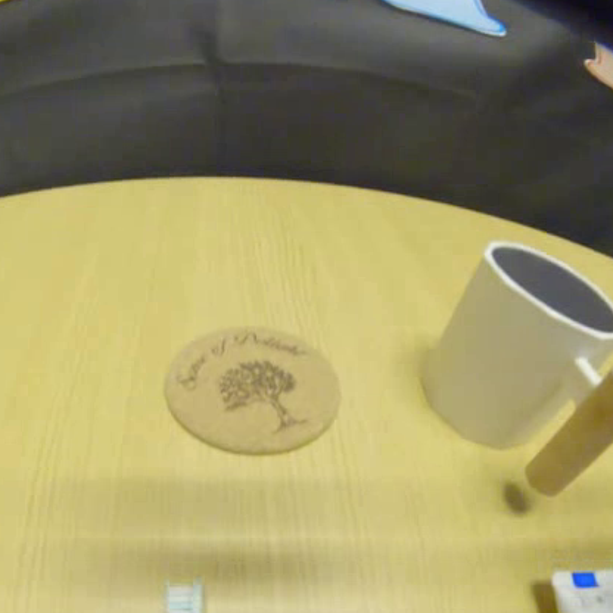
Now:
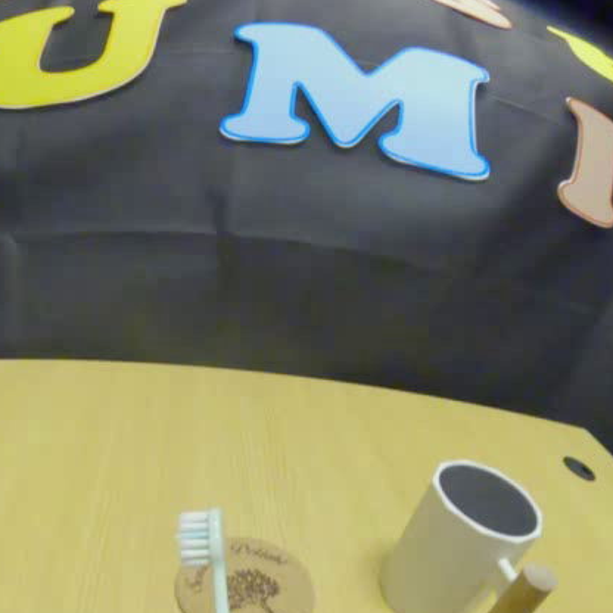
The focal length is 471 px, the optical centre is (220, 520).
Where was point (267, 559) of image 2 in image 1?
[279, 349]
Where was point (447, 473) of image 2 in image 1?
[500, 252]
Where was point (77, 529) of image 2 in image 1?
[40, 335]
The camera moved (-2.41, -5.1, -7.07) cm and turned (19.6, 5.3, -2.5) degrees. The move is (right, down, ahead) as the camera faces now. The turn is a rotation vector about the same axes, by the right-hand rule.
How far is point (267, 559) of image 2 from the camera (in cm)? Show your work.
Same point in image 1: (279, 349)
Lens distortion: too large to triangulate
Depth by eye ≈ 34.5 cm
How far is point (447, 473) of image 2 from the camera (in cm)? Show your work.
Same point in image 1: (500, 252)
Lens distortion: too large to triangulate
Depth by eye ≈ 30.1 cm
